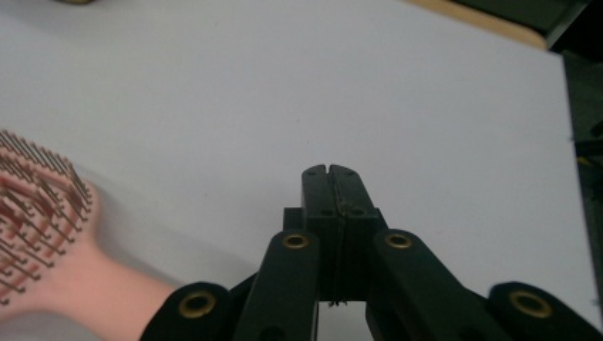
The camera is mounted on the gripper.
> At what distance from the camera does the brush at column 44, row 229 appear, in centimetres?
12.5 centimetres
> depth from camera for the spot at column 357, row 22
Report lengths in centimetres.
28.9 centimetres
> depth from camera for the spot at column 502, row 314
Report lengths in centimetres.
5.3 centimetres
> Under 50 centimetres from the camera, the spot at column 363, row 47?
yes
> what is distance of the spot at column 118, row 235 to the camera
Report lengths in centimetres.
13.7 centimetres
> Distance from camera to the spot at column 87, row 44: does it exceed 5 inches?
yes
